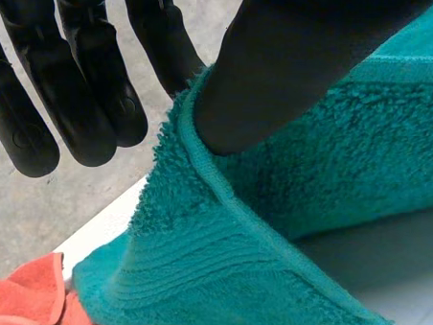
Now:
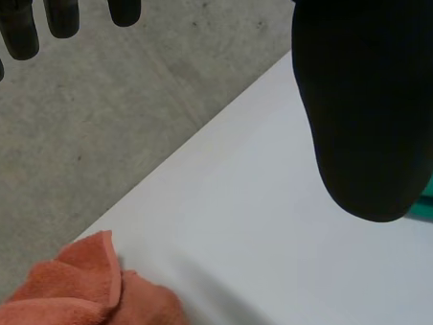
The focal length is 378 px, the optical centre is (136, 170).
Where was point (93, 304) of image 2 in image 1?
[31, 322]
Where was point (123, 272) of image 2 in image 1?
[67, 293]
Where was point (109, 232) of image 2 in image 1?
[60, 254]
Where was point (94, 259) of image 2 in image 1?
[42, 279]
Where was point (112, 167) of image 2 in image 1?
[80, 191]
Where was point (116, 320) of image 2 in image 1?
out of view
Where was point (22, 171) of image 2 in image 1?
out of view
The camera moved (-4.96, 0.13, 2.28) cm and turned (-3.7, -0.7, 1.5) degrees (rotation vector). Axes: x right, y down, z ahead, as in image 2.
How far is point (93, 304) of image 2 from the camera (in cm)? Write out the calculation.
Match in image 1: (31, 322)
Lens distortion: small
With the camera's turn undone = (31, 322) rotated by (3.7, 0.7, -1.5) degrees = (42, 296)
Disparity in x = 42 - 93 = -51 px
Pixels from centre = 42 - 136 = -94 px
Depth = (focal length * move right - pixels from centre * move ahead) / disparity = (378 * (-4.96) - (-94) * 2.28) / (-51) = (-1874.88 - (-214.32)) / (-51) = -1660.56 / (-51) = 32.6 cm
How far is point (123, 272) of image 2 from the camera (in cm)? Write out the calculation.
Match in image 1: (67, 293)
Lens distortion: small
With the camera's turn undone = (67, 293) rotated by (3.7, 0.7, -1.5) degrees = (76, 268)
Disparity in x = 76 - 123 = -47 px
Pixels from centre = 76 - 136 = -60 px
Depth = (focal length * move right - pixels from centre * move ahead) / disparity = (378 * (-4.96) - (-60) * 2.28) / (-47) = (-1874.88 - (-136.8)) / (-47) = -1738.08 / (-47) = 37.0 cm
